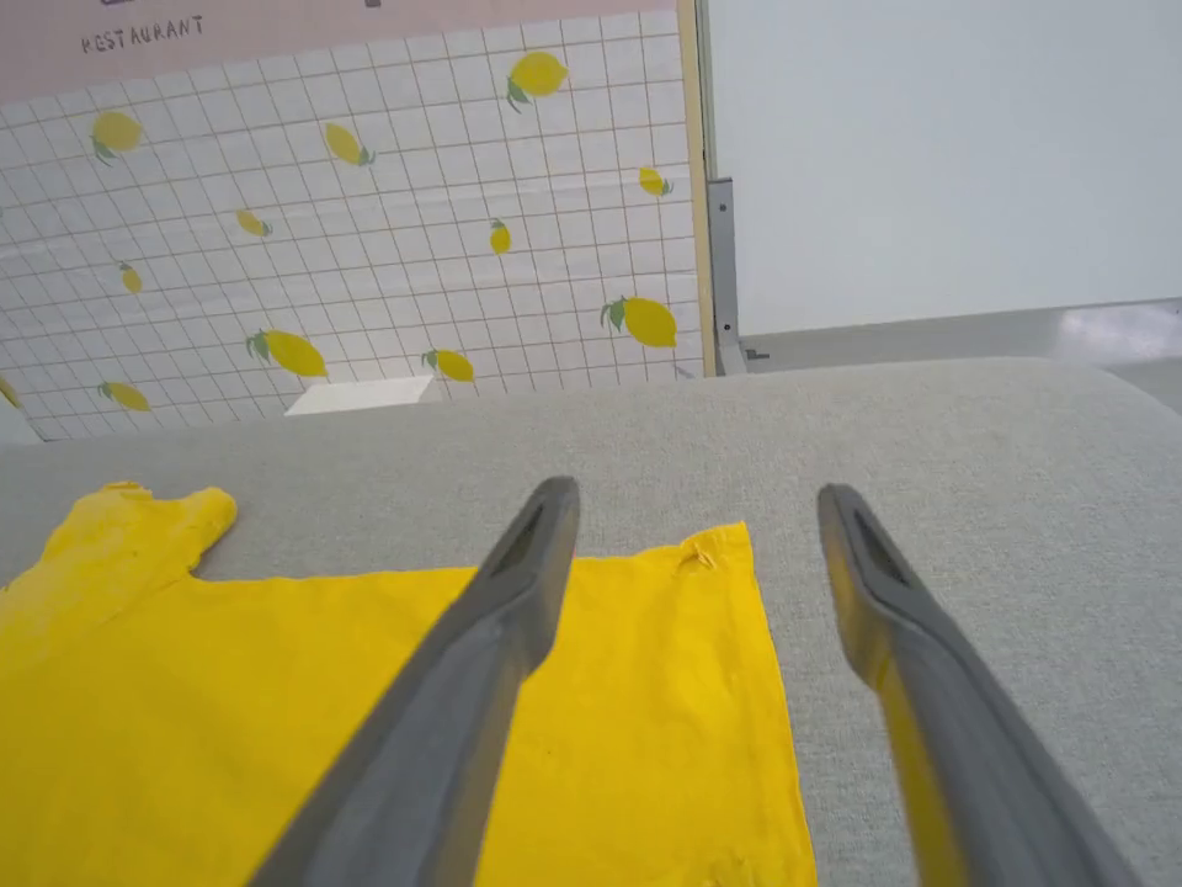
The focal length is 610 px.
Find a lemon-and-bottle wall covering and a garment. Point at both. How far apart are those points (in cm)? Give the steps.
Lemon-and-bottle wall covering: pixel (212, 235), depth ≈ 88.2 cm
Garment: pixel (129, 706), depth ≈ 26.6 cm
Offset in the image plane ≈ 61.0 cm
Depth offset = 88.2 − 26.6 = 61.6 cm
Straight-line distance = √(offset in the image plane² + depth offset²) = √(61.0² + 61.6²) = 86.7 cm
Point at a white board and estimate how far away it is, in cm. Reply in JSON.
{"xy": [989, 155], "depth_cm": 101.6}
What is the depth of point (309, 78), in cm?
77.1
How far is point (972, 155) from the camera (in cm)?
101.7
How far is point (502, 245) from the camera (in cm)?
90.5
